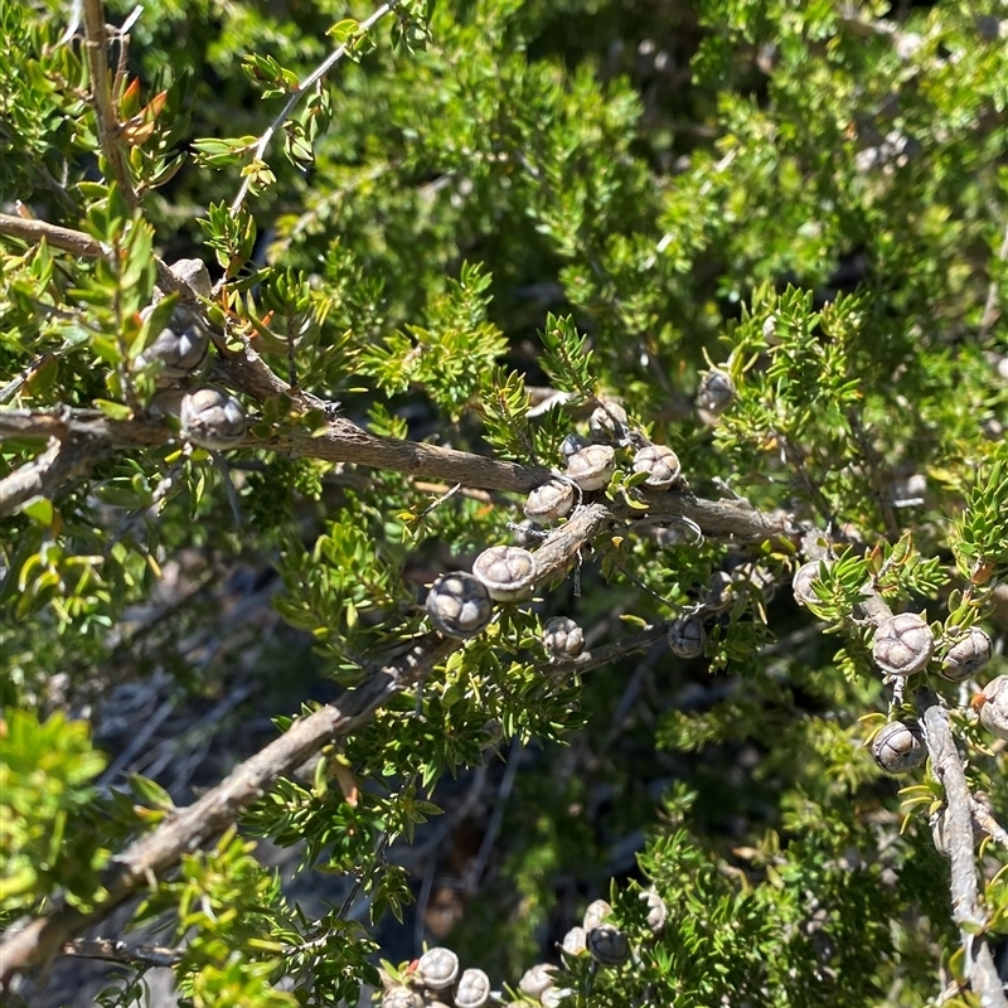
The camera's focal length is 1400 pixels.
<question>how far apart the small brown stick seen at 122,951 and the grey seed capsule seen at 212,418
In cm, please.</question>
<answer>6.6</answer>
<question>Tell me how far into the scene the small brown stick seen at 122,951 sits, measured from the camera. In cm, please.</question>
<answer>16.6</answer>
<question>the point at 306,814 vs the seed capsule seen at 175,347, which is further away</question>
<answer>point at 306,814</answer>
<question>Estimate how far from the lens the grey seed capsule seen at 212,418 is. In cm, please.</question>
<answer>15.1</answer>
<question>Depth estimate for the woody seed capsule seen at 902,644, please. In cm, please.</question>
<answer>17.0</answer>
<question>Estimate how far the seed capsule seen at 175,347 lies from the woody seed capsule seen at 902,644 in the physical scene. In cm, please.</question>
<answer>9.3</answer>
